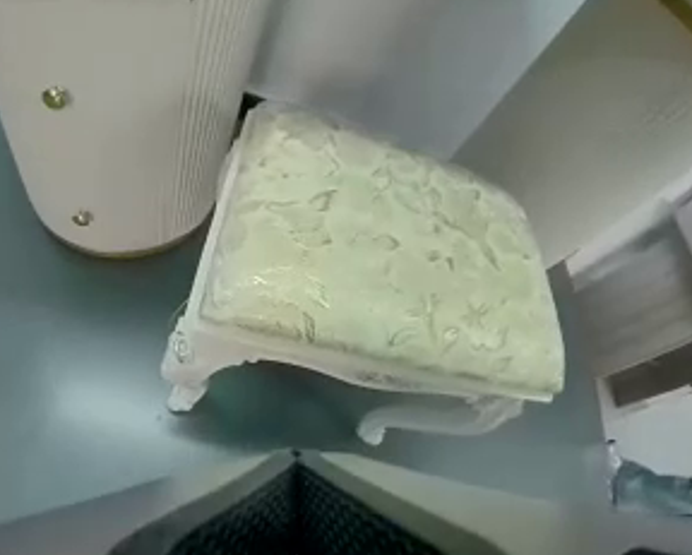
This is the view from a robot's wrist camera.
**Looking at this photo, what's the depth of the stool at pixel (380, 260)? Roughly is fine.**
262 millimetres

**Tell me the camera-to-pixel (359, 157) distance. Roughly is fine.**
310 millimetres

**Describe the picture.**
A cushioned stool with a pale, floral-patterned seat and curved white legs stands on a grey-blue floor beside a rounded, off-white piece of furniture with knobs.

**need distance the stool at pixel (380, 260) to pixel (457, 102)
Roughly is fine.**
709 millimetres

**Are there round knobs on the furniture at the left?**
Yes, two of them.

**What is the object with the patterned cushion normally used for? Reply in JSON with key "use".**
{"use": "sitting on"}

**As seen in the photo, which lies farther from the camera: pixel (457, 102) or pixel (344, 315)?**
pixel (457, 102)

